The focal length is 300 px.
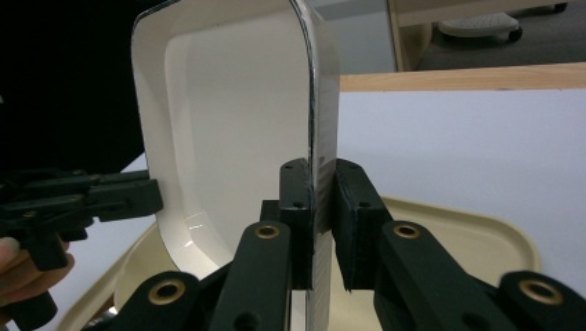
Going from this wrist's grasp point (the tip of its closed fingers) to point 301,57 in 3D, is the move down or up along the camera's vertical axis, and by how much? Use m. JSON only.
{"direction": "up", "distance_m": 0.048}

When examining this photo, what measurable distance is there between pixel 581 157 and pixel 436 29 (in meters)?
1.923

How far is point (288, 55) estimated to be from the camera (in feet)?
0.404

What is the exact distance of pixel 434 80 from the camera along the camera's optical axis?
0.463 m

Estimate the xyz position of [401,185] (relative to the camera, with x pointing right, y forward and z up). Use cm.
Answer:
(11.3, 31.1, -2.1)

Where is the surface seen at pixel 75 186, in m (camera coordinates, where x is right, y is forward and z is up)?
(-0.154, 0.211, -0.016)

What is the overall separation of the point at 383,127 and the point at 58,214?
345mm

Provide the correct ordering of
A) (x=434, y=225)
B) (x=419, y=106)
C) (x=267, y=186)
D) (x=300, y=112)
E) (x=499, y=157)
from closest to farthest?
(x=300, y=112), (x=267, y=186), (x=434, y=225), (x=499, y=157), (x=419, y=106)

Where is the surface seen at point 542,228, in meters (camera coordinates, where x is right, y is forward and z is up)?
(0.195, 0.233, -0.050)

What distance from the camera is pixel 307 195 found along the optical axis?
0.083 meters

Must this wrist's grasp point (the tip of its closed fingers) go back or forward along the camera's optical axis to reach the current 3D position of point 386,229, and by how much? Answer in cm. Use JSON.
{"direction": "back", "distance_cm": 4.2}

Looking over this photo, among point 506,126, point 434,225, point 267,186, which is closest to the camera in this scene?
point 267,186

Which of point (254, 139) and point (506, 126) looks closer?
point (254, 139)

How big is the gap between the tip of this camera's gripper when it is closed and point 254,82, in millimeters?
66

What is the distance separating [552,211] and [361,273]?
0.250 m

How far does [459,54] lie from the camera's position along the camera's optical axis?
163.8cm

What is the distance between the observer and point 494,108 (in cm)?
34.9

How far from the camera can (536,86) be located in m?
0.378

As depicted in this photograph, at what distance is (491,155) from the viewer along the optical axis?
0.987 feet

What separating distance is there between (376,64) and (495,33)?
0.646 metres

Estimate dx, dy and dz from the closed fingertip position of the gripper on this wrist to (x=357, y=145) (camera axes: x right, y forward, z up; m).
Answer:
(0.074, 0.271, 0.031)

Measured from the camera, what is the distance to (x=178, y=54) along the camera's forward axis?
0.189 meters

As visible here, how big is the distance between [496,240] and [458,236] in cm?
2.7

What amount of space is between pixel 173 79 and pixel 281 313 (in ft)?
0.606

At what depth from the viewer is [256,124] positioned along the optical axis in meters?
0.156

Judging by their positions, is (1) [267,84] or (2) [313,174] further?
(1) [267,84]

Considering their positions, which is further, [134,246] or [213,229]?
[134,246]
